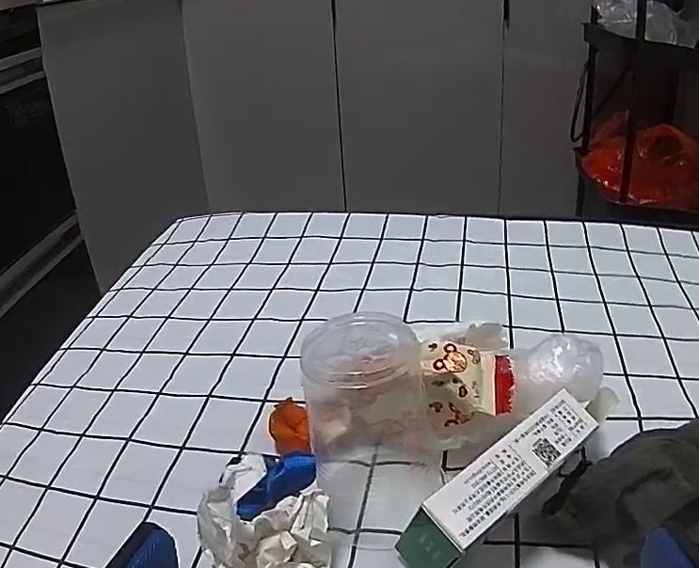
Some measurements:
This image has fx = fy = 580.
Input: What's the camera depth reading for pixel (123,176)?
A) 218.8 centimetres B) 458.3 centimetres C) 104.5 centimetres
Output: C
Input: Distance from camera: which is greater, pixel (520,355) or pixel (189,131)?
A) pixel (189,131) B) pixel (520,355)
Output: A
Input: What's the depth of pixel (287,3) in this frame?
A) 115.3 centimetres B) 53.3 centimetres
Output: A
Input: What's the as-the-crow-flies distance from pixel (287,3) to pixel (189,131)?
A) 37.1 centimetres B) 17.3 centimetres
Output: A
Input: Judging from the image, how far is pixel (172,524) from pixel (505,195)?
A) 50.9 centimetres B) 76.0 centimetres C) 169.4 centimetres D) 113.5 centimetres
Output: D
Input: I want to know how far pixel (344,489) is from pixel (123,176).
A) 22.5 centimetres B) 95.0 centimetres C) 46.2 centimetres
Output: B
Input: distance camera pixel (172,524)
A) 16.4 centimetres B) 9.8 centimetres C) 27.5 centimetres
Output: C
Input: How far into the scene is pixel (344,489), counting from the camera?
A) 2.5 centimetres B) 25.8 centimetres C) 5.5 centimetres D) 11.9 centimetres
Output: B
